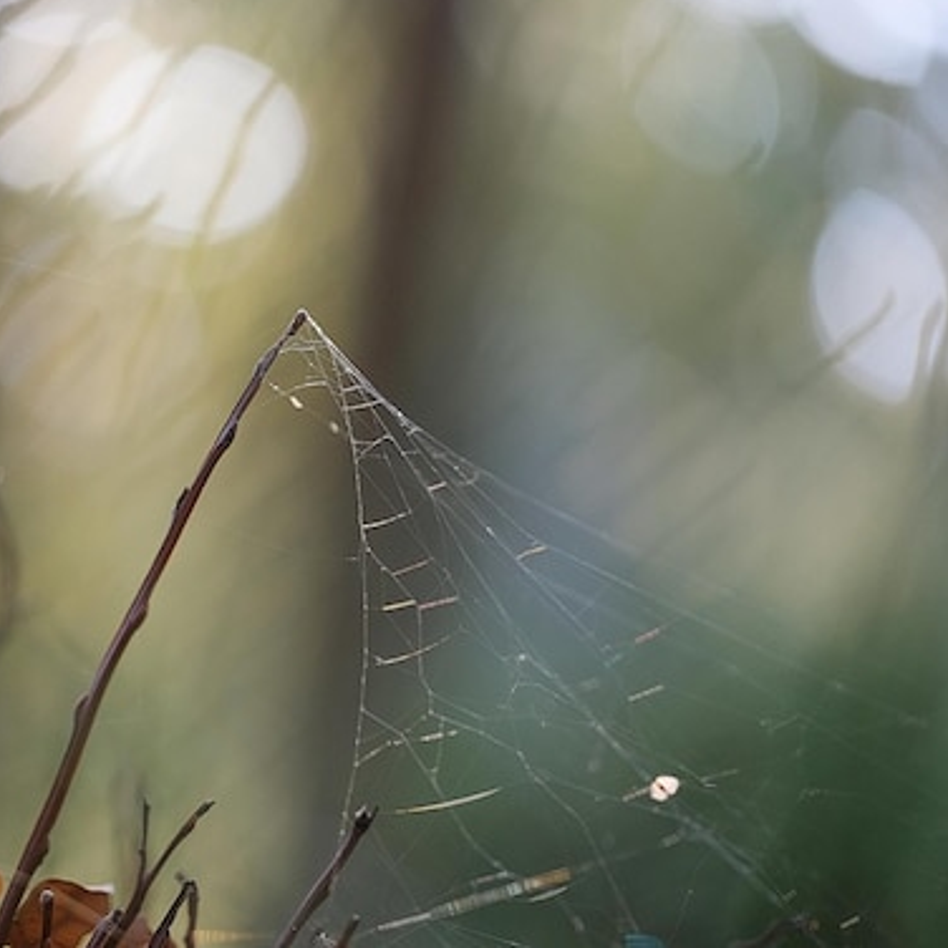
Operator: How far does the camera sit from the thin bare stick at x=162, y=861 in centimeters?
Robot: approx. 48.0 cm
